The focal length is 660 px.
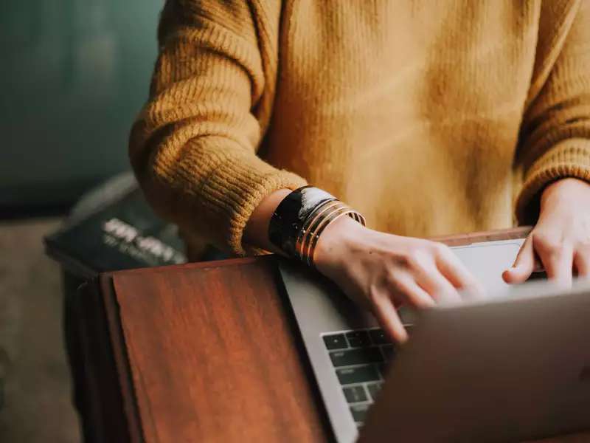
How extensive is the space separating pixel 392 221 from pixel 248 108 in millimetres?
278

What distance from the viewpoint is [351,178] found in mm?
882

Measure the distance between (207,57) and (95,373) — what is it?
38 cm

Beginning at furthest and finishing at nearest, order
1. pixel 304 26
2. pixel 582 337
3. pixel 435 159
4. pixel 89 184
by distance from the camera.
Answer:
pixel 89 184, pixel 435 159, pixel 304 26, pixel 582 337

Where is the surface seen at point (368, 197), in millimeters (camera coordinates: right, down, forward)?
(102, -33, 913)

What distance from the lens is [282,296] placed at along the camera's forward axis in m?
0.60

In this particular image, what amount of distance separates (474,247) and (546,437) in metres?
0.22

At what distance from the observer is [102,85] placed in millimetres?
1623

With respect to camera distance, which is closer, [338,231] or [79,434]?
[338,231]

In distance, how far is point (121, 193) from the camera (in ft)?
4.90

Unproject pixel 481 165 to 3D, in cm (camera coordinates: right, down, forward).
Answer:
(26, -8, 93)

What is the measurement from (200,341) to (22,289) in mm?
1257

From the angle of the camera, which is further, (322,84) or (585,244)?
(322,84)

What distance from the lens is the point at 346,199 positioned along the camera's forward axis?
90cm

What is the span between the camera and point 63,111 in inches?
64.2

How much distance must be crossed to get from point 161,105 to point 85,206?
80 cm

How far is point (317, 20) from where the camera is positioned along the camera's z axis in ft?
2.60

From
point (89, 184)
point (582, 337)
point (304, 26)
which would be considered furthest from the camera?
point (89, 184)

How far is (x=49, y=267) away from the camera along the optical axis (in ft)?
5.61

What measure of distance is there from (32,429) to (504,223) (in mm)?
1025

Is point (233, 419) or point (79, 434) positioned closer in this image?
point (233, 419)

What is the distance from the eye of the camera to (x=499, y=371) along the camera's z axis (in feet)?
1.40

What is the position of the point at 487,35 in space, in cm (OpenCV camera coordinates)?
(25, -24, 84)
